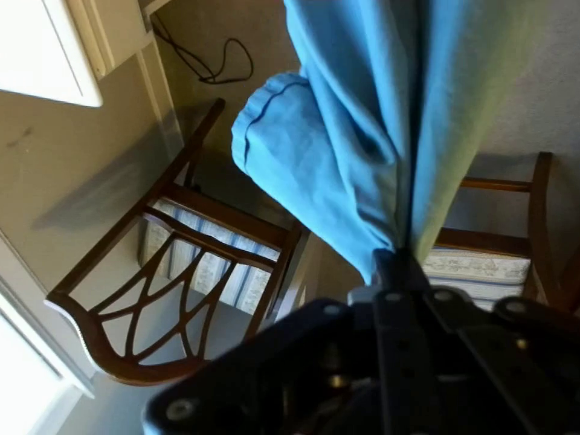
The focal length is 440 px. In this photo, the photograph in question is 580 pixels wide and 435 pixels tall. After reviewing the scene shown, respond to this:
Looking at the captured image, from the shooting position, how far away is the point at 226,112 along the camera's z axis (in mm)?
1472

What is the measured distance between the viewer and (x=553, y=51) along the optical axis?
1.038 meters

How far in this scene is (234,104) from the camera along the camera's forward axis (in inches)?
56.72

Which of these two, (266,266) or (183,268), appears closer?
(266,266)

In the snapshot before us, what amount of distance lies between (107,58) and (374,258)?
28.16 inches

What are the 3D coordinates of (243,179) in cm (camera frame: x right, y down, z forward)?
(-17.1, -14.1, 164.7)

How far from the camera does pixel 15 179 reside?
1.038m

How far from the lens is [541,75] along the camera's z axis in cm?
108.3

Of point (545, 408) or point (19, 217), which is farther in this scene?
point (19, 217)

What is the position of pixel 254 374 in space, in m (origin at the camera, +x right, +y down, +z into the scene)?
(-0.007, 0.033, 0.095)

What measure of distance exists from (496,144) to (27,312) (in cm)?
134.5

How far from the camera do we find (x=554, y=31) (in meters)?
1.010

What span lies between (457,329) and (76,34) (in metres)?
0.707

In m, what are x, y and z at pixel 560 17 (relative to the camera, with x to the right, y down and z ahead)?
(0.622, -0.461, 0.988)

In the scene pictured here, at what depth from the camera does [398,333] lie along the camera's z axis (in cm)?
10.1

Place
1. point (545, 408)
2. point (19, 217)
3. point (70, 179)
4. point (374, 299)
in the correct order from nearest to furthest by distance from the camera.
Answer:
point (545, 408)
point (374, 299)
point (19, 217)
point (70, 179)

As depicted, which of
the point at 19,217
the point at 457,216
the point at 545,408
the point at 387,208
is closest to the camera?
the point at 545,408

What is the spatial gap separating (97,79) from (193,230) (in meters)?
0.545

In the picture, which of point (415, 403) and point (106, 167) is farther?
point (106, 167)

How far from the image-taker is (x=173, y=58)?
1402 millimetres

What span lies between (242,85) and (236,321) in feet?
2.462

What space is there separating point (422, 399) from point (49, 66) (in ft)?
2.561

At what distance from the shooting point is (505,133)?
1222mm
